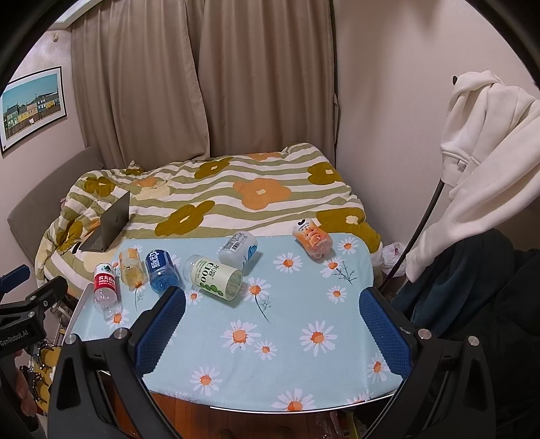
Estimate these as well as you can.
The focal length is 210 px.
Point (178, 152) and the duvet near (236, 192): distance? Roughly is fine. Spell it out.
eighty-seven centimetres
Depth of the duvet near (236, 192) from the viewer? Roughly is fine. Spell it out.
one hundred two centimetres
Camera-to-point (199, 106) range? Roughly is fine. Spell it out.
one hundred twenty centimetres
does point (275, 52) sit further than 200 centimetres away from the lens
nope
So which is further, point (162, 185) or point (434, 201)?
point (162, 185)
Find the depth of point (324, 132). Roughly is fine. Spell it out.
one hundred forty-eight centimetres
